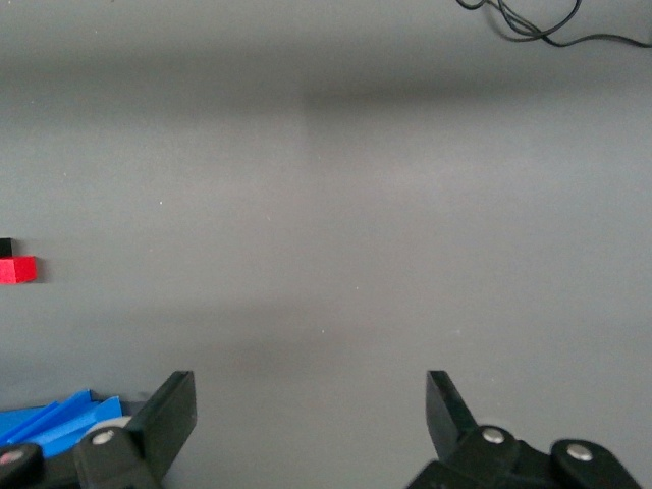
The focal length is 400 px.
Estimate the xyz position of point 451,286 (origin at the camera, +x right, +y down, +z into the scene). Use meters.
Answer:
(0.169, 0.056, 0.540)

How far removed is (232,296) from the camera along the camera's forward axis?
56.5 centimetres

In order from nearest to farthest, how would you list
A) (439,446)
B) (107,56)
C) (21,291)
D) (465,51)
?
1. (439,446)
2. (465,51)
3. (107,56)
4. (21,291)

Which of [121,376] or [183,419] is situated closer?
[183,419]

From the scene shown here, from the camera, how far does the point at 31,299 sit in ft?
1.935

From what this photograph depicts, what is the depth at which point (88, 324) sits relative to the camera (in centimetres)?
58.7

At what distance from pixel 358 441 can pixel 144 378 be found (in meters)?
0.333

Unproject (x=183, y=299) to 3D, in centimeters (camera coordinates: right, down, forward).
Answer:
(-21.0, 7.7, 57.0)

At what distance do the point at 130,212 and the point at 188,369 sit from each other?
0.802 feet

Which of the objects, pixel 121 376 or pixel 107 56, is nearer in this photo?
pixel 107 56

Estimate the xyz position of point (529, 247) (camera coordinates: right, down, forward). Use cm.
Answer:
(26.9, 0.1, 52.6)

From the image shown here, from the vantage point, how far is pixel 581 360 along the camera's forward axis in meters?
0.539

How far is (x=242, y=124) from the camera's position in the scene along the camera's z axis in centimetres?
53.5

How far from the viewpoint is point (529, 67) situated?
1.642ft

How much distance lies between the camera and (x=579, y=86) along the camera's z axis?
0.499 meters

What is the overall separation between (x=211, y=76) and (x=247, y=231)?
0.215 meters

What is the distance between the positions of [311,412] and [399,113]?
439mm

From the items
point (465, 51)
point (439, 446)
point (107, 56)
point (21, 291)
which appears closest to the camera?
point (439, 446)

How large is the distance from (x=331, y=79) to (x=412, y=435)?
51.1 cm

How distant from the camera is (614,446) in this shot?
54.9cm

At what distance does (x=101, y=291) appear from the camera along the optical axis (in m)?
0.579

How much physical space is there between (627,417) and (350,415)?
0.383 m

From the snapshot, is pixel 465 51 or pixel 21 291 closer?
pixel 465 51
